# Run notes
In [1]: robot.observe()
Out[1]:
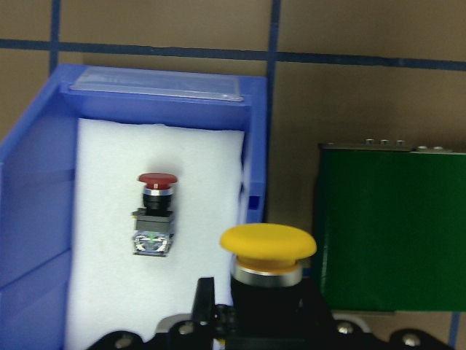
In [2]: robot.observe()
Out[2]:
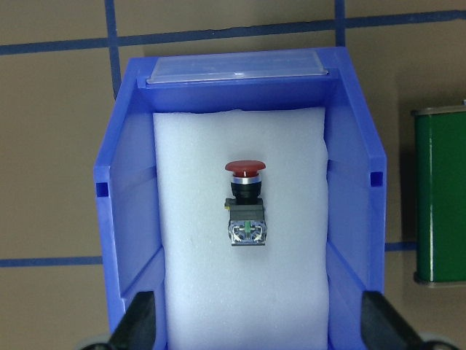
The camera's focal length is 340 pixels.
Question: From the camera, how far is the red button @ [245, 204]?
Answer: About 31.5 centimeters

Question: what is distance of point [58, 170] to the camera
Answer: About 37.5 centimeters

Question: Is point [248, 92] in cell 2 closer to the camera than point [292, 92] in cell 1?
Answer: Yep

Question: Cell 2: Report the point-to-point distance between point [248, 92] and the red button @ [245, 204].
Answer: About 10.3 centimeters

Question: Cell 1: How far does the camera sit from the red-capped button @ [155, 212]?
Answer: About 33.5 centimeters

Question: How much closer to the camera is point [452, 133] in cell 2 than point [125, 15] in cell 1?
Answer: 6.9 centimeters

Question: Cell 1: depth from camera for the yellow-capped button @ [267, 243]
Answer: About 13.2 centimeters

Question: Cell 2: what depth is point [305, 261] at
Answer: About 34.6 centimeters

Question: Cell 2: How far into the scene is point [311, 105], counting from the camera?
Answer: About 32.6 centimeters

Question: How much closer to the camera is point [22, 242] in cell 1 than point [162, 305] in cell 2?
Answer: 7.3 centimeters

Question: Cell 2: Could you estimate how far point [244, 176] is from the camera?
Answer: About 31.0 centimeters

